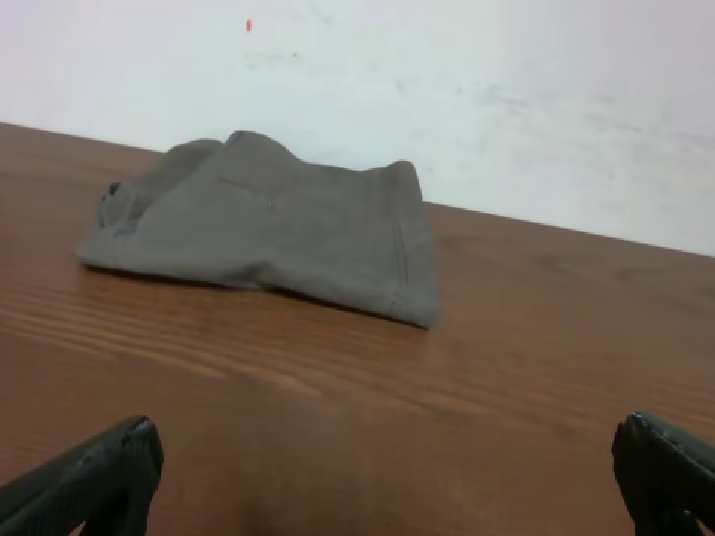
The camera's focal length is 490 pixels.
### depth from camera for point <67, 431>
approximately 272 mm

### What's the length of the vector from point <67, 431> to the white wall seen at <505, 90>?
approximately 490 mm

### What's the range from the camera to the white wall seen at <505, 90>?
approximately 515 mm

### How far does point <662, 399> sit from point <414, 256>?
approximately 227 mm

